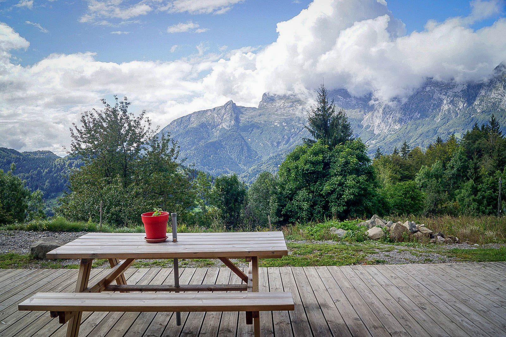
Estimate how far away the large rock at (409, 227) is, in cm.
672.3
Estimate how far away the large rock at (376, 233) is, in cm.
651.6
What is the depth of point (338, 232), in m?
6.88
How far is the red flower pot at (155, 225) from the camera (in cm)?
256.1
